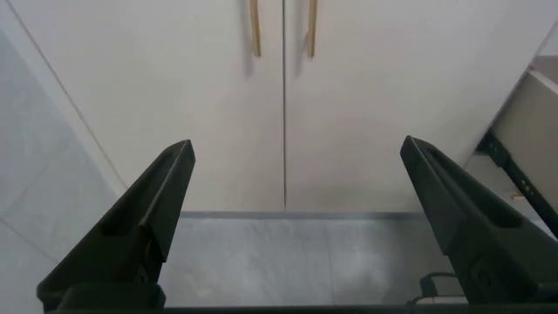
In terms of distance to the camera, between pixel 172,116 and pixel 348,235 the larger belongs to pixel 348,235.
The cabinet doors at 283,96 and pixel 348,235 sit about 46.4 cm from each other.
The camera depth at the cabinet doors at 283,96 is 45.9 cm.
